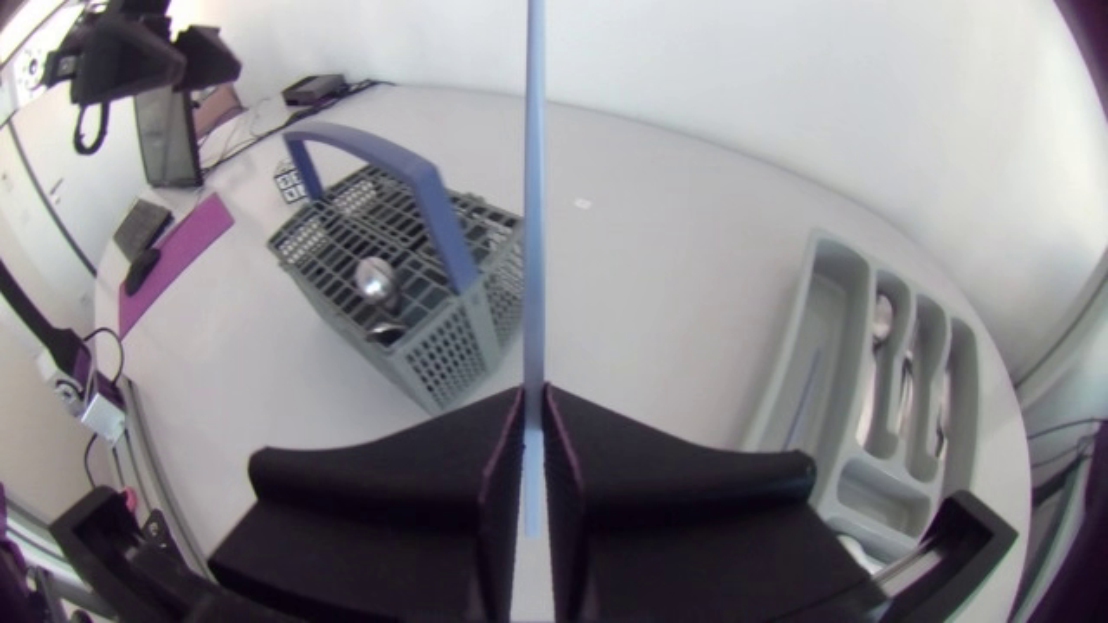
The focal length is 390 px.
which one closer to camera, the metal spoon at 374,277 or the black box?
metal spoon
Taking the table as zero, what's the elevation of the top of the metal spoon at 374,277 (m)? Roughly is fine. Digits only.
0.15
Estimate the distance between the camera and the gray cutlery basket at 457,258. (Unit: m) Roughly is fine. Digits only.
0.24
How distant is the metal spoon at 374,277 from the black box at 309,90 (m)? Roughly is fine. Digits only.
1.01
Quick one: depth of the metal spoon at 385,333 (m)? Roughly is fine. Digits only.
0.24
